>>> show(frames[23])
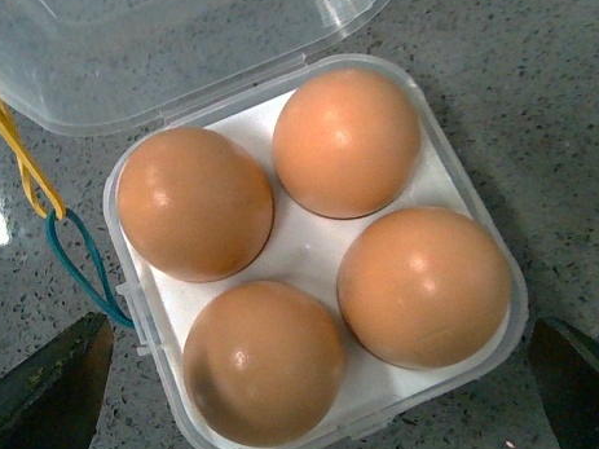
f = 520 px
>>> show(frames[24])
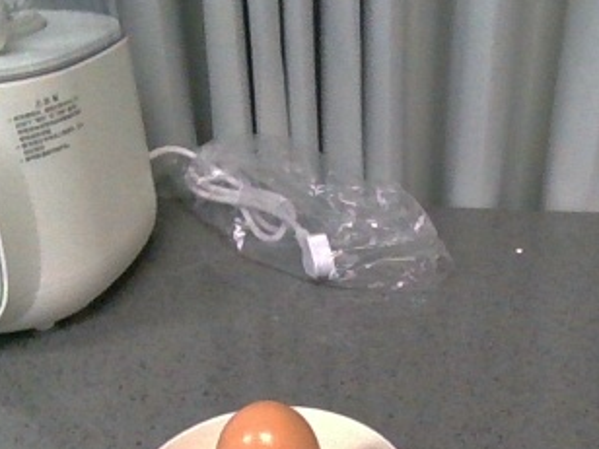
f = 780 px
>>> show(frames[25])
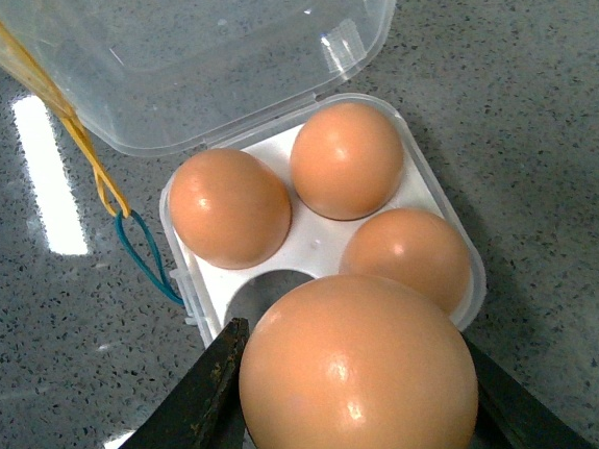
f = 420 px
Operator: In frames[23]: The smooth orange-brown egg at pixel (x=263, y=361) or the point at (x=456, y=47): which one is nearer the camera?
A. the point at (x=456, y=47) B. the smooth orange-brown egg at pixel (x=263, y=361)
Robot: B
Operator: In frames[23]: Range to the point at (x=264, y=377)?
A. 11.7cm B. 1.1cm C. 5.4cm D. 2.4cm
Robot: A
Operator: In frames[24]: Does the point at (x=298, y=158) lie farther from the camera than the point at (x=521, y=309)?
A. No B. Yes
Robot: B
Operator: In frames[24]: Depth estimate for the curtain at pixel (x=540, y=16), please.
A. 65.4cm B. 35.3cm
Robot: A
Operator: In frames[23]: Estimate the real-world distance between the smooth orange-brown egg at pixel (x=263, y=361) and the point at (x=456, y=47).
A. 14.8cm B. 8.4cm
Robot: A
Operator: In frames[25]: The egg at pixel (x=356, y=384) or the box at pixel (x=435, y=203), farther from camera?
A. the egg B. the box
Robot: B
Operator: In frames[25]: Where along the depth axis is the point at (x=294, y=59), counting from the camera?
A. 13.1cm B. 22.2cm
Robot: B
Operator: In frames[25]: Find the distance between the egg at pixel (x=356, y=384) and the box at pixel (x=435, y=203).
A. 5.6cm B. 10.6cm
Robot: B
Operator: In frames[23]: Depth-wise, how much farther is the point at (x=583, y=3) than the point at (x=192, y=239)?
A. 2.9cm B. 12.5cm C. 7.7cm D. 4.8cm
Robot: C
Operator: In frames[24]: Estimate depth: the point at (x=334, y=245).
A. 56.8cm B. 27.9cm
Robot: A
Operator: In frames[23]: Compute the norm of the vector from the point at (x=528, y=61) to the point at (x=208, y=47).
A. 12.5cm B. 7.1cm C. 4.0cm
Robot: A
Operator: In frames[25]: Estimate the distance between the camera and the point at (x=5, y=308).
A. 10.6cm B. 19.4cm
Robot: B
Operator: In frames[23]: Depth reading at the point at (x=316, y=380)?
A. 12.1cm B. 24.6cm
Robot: A
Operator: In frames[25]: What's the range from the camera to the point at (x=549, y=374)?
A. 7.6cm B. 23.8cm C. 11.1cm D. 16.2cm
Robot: D
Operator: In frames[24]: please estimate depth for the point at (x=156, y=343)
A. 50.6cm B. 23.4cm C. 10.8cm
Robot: A
